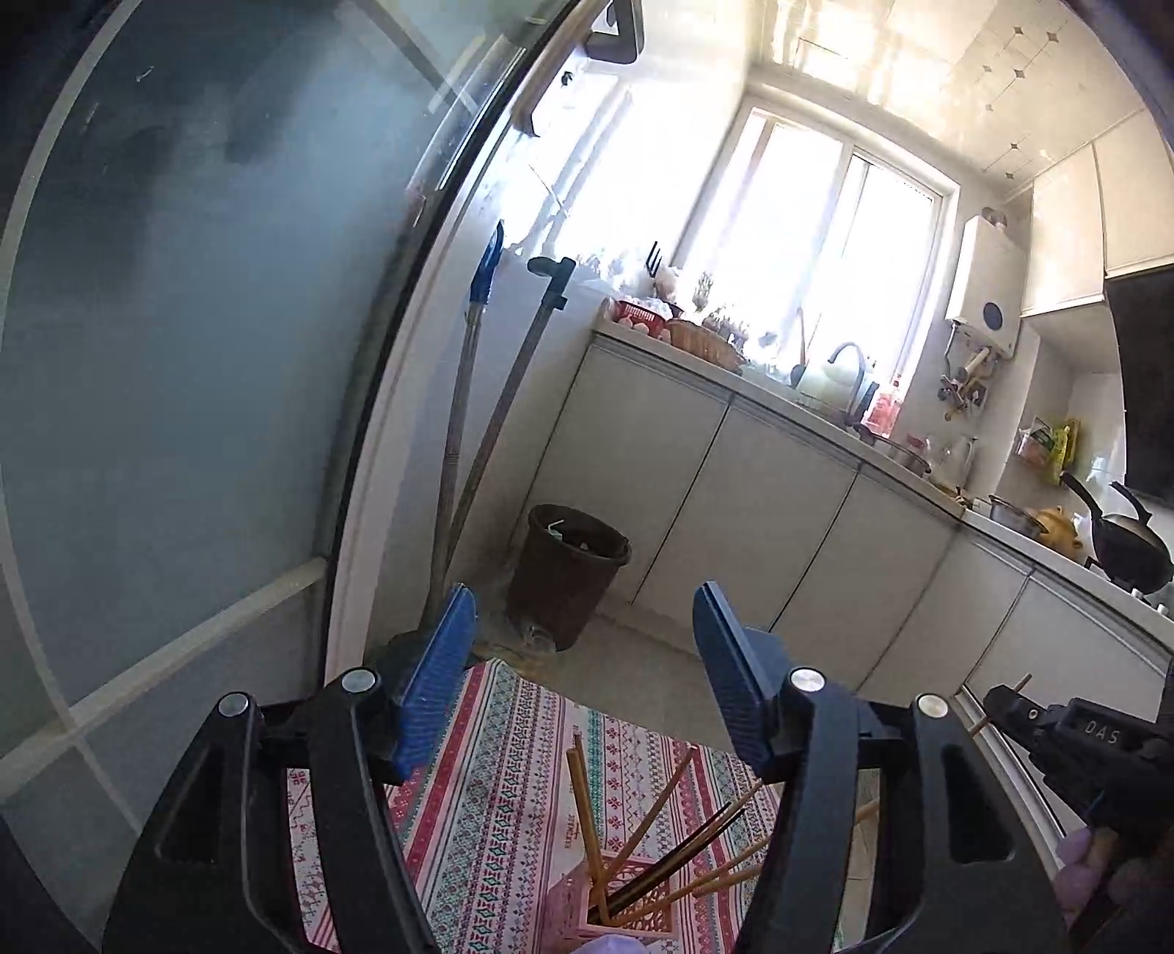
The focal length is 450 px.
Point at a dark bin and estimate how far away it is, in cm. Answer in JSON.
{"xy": [560, 581], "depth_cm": 96.7}
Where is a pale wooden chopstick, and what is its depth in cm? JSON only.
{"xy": [625, 856], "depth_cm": 21.9}
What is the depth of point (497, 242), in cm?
48.0
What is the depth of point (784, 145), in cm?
144.9
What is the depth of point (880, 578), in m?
1.052
